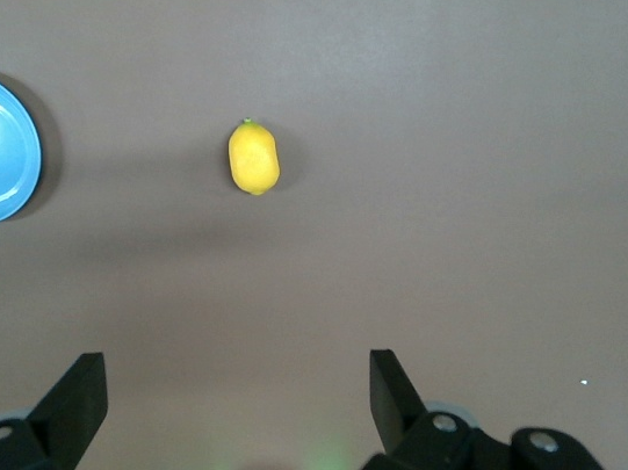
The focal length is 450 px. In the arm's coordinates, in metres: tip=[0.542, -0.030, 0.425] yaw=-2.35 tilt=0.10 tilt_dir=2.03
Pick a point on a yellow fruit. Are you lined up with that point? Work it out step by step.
Yellow fruit: pixel (254, 161)
Spot straight below the gripper: (266, 177)
Gap right in the picture ≈ -0.013 m
Gap up in the picture ≈ 0.019 m
Picture right, in the arm's axes = (cos(yaw), sin(yaw)) = (cos(-2.35), sin(-2.35)) = (-0.703, -0.711)
Picture up, in the arm's axes = (-sin(yaw), cos(yaw)) = (0.711, -0.703)
Move = gap right · picture right + gap up · picture up = -0.013 · (-0.703, -0.711) + 0.019 · (0.711, -0.703) = (0.023, -0.004) m
Target = tip + move = (0.542, -0.030) + (0.023, -0.004) = (0.565, -0.034) m
Distance to move = √(0.023² + (-0.004)²) = 0.023 m
Lined up (within 0.02 m)? 0.023 ≥ 0.02, so no
